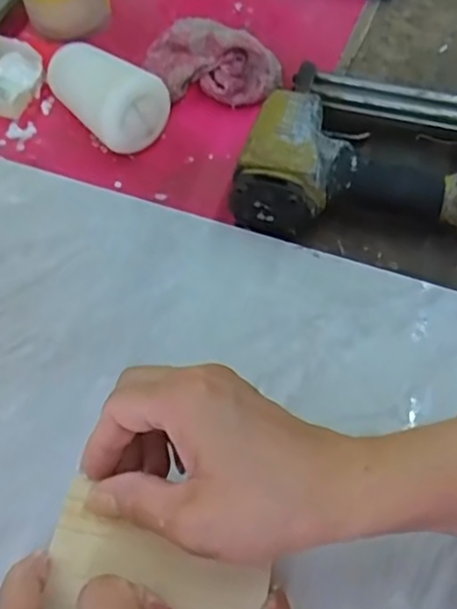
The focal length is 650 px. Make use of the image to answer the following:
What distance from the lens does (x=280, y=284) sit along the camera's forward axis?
0.442 m

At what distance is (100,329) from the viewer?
0.424 m

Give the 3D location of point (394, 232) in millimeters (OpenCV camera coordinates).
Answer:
(123, -53, 474)

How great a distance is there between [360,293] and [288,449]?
19.8cm

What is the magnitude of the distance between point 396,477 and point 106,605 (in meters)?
0.121

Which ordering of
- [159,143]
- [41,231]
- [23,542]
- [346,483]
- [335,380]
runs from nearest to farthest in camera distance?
[346,483] → [23,542] → [335,380] → [41,231] → [159,143]

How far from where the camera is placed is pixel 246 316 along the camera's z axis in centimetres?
43.0

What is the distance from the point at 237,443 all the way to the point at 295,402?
5.89 inches

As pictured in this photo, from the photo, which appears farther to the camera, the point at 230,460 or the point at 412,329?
the point at 412,329

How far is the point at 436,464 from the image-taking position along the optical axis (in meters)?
0.267

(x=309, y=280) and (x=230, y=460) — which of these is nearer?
(x=230, y=460)

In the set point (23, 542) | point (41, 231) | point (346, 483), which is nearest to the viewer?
point (346, 483)

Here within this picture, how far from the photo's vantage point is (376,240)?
18.69 inches

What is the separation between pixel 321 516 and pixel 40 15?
0.515m

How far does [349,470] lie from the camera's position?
26.4cm

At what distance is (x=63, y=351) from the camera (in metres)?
0.417

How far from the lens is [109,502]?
0.989 ft

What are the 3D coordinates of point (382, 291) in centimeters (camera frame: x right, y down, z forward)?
(10.6, -0.9, 44.3)

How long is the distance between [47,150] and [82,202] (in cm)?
8.6

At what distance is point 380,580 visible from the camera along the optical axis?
350 mm

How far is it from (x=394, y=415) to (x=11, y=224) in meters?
0.290

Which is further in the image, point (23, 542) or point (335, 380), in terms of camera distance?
point (335, 380)

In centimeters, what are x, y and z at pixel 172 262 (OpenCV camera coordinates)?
(-3.8, -2.9, 44.6)
